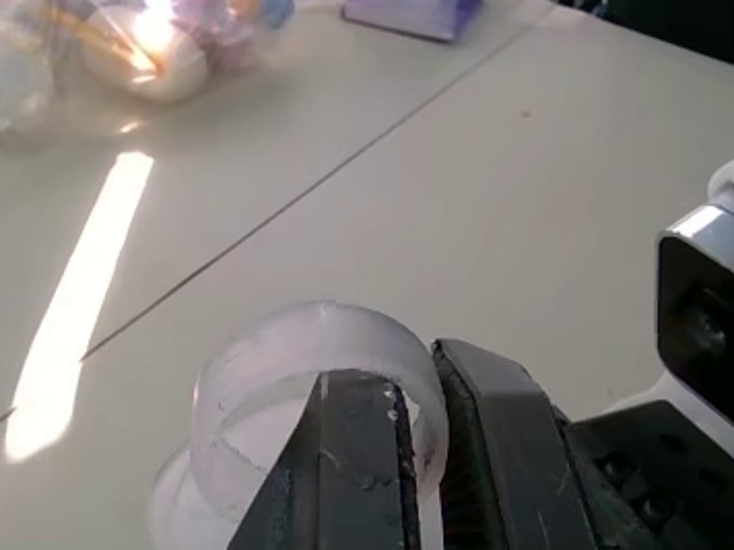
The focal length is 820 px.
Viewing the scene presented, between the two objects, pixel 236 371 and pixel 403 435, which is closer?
pixel 403 435

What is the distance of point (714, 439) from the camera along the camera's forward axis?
16.7 centimetres

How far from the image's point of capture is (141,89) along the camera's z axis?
499 millimetres

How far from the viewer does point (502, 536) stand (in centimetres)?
6.6

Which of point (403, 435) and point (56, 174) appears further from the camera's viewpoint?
point (56, 174)

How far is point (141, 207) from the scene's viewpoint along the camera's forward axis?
451mm

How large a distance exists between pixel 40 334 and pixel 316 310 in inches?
12.18

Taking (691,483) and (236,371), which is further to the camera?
(691,483)

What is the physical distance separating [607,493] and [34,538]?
28.0 centimetres

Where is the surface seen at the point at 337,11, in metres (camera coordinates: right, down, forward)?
(-0.025, -0.214, 0.665)

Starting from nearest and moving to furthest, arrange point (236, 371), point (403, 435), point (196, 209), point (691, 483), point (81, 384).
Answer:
point (403, 435), point (236, 371), point (691, 483), point (81, 384), point (196, 209)

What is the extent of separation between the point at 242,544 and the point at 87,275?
36.5 centimetres

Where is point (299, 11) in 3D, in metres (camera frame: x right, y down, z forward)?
(-0.055, -0.213, 0.661)

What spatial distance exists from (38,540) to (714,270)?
261mm

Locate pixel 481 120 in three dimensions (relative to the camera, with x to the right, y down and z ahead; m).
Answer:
(0.078, -0.107, 0.571)

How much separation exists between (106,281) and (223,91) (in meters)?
0.20

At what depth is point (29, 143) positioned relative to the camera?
0.47m

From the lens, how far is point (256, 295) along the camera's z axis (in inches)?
16.18

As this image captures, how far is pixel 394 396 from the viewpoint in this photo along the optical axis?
3.30 inches

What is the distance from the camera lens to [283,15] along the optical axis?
1.850 ft

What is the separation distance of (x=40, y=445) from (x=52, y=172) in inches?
7.62

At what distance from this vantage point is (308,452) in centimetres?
7.4

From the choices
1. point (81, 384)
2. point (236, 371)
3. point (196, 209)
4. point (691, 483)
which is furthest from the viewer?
point (196, 209)
